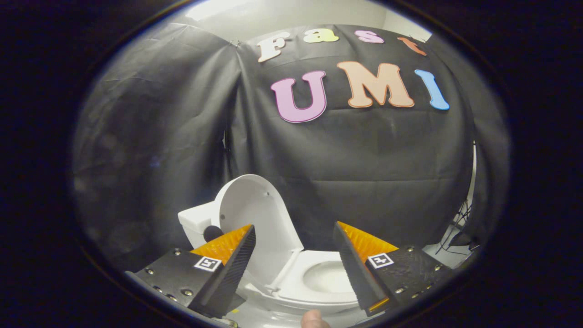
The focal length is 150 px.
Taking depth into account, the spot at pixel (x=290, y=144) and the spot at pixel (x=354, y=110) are 36.9 cm apart.
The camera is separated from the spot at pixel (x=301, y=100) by 71.2 cm.
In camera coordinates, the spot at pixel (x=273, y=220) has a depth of 50.2 cm.
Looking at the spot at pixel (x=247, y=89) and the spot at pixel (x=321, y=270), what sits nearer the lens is the spot at pixel (x=321, y=270).
